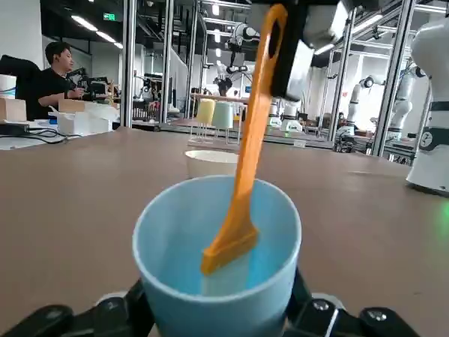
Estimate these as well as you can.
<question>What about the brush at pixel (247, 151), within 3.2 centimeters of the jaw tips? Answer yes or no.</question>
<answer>no</answer>
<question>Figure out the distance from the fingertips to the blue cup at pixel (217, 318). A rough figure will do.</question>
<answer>7 centimeters</answer>
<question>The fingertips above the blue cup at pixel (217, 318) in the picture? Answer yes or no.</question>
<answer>yes</answer>
